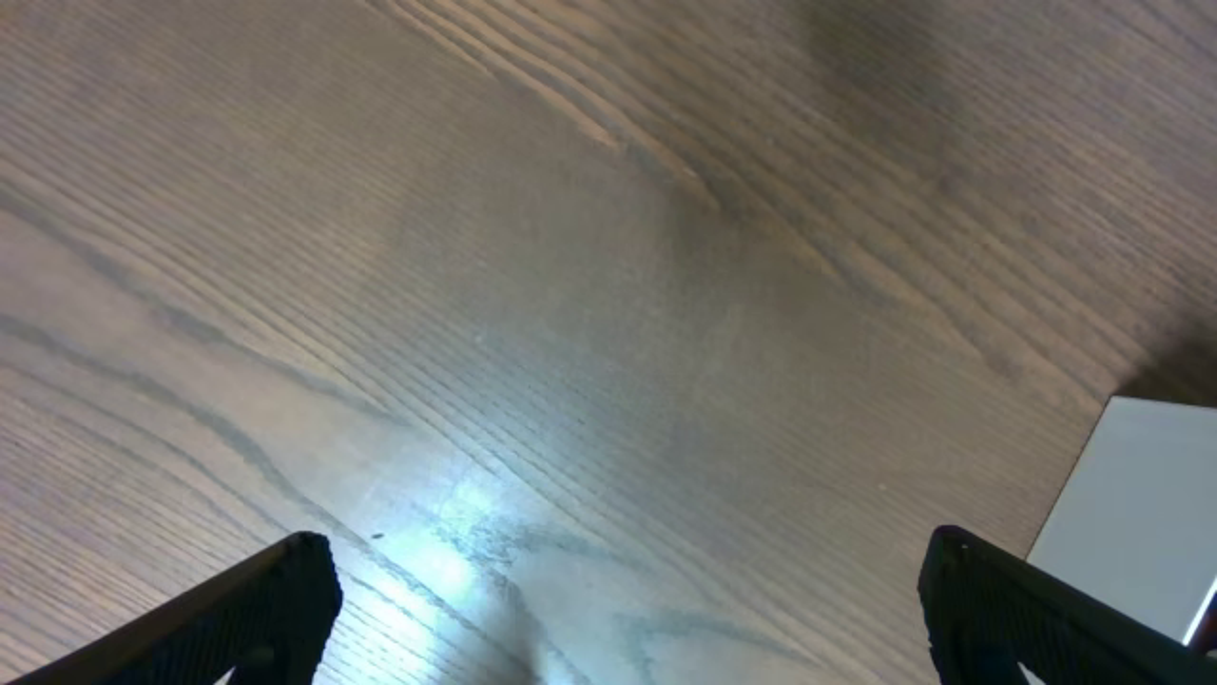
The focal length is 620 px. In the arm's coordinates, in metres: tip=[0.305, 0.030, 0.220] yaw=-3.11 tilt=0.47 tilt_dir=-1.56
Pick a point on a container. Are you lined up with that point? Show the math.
Container: at (1141, 505)
Where the gripper would land: (605, 413)
Offset right in the image ≈ 0.240 m
Offset up in the image ≈ -0.034 m
Image right, in the arm's axes = (cos(yaw), sin(yaw)) = (cos(-3.11), sin(-3.11)) = (-1.000, -0.032)
Image up, in the arm's axes = (-sin(yaw), cos(yaw)) = (0.032, -1.000)
Move = offset right × image right + offset up × image up = 0.240 × (-1.000, -0.032) + (-0.034) × (0.032, -1.000) = (-0.241, 0.026) m
Target = tip + move = (0.305, 0.030) + (-0.241, 0.026) = (0.064, 0.056) m
Distance to move = √((-0.241)² + 0.026²) = 0.242 m
Lined up (within 0.02 m)? 0.242 ≥ 0.02, so no
